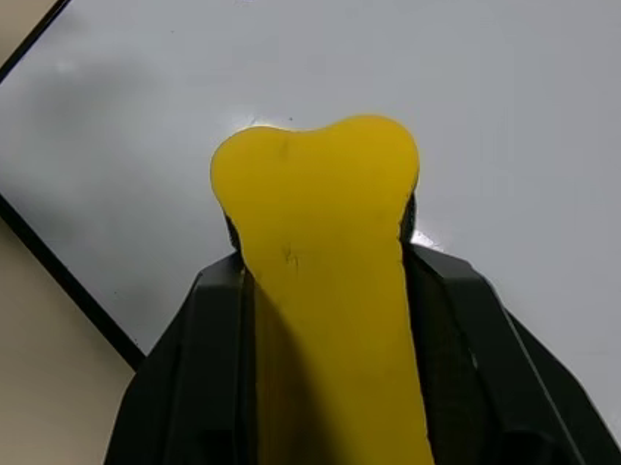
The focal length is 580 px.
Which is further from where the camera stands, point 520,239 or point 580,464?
point 520,239

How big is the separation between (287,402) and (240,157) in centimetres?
4.1

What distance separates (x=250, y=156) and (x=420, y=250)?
3.3 cm

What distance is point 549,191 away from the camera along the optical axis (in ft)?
0.393

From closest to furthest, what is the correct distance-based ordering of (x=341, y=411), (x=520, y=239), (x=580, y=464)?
(x=580, y=464)
(x=341, y=411)
(x=520, y=239)

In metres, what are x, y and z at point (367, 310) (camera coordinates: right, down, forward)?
(0.009, 0.012, 0.088)

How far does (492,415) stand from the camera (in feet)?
0.213

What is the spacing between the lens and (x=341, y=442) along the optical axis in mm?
84

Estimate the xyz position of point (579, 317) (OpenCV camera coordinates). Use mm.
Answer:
(50, 16, 111)

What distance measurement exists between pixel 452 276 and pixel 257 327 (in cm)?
3.0

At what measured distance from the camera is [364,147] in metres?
0.098

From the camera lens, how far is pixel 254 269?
0.092 meters

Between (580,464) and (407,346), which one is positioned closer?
(580,464)

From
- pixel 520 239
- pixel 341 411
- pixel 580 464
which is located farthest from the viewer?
pixel 520 239

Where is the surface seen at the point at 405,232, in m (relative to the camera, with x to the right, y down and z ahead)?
(0.016, 0.000, 0.100)

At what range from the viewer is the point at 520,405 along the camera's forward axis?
2.58 inches

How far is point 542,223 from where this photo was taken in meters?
0.118

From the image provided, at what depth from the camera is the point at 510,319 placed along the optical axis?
0.263ft

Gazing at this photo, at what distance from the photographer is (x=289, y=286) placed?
3.57 inches

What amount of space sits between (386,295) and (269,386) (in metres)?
0.022

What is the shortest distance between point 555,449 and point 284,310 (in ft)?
0.135

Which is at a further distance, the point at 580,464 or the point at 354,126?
the point at 354,126
